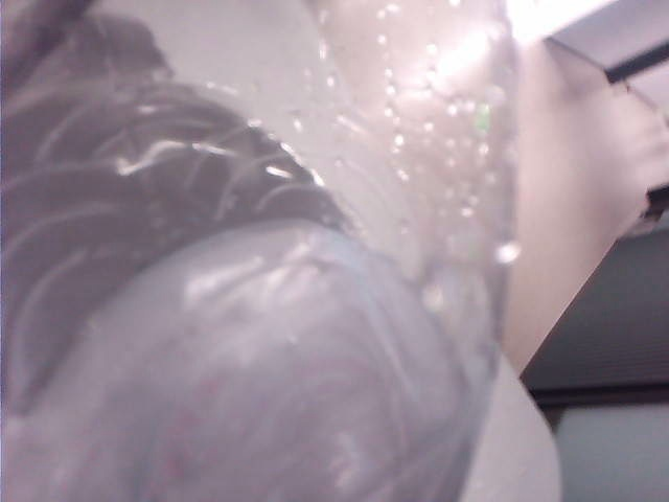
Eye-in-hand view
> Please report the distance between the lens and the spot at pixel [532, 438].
~41.3 cm
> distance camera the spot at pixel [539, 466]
~41.0 cm
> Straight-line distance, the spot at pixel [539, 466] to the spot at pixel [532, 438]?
~2.4 cm
